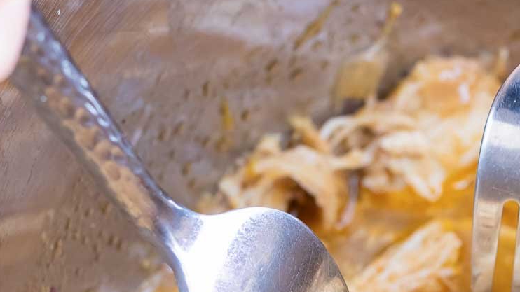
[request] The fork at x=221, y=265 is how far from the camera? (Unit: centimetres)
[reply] 21.3cm
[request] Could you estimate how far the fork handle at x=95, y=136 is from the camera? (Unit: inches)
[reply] 7.5in
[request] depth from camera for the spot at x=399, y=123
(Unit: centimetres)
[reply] 28.0cm
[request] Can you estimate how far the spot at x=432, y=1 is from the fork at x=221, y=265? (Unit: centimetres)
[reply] 9.3cm
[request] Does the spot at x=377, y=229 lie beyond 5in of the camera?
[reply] yep
